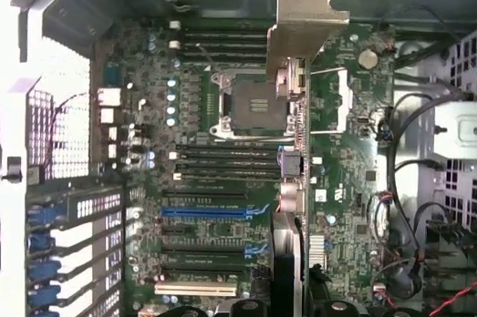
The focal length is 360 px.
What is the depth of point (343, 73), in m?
0.33
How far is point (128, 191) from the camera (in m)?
0.39
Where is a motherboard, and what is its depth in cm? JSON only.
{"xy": [206, 130], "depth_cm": 38.3}
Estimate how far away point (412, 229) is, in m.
0.39
